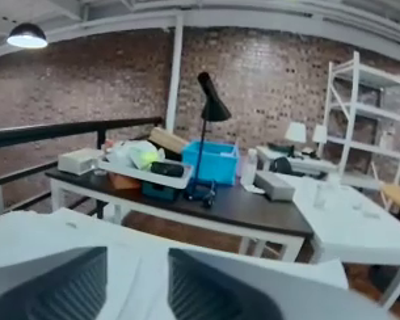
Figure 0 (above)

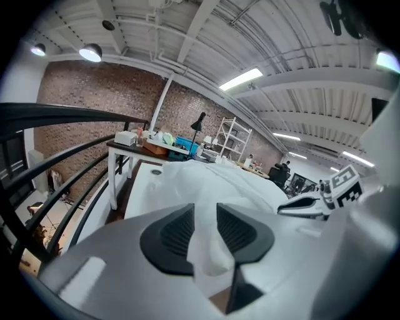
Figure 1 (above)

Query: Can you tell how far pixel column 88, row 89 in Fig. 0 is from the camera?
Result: 2.94m
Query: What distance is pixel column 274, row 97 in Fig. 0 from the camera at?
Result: 2.71m
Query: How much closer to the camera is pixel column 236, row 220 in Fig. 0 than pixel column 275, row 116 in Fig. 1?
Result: 2.10m
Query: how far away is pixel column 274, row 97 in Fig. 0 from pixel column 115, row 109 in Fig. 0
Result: 2.42m
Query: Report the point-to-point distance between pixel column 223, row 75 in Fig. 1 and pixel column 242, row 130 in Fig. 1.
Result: 1.97m
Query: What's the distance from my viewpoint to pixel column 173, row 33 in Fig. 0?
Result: 2.66m
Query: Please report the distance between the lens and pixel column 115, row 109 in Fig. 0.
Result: 2.96m
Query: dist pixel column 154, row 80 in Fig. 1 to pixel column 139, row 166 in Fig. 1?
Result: 2.43m
